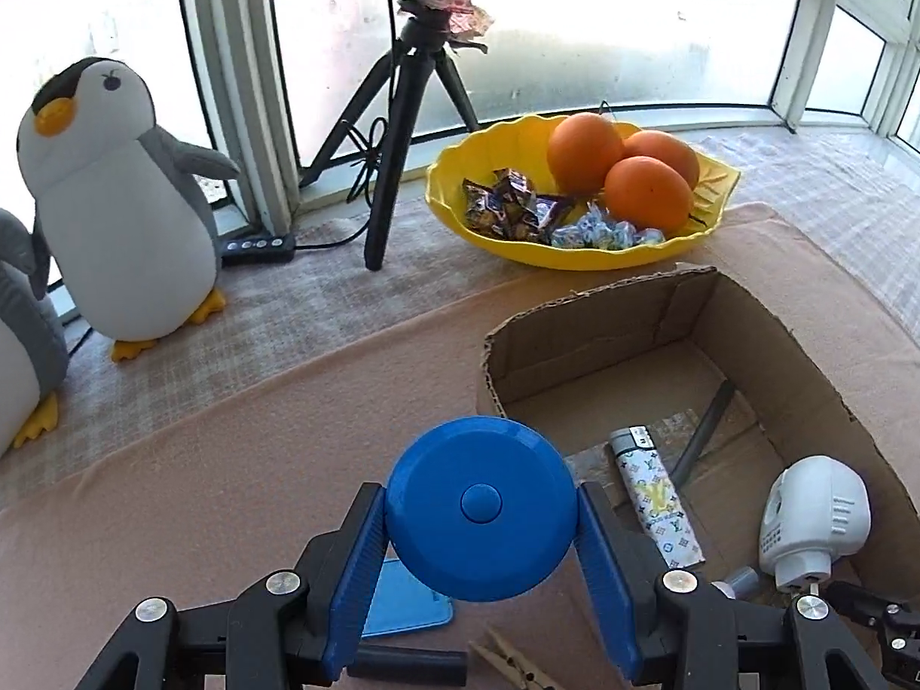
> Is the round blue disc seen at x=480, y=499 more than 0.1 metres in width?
No.
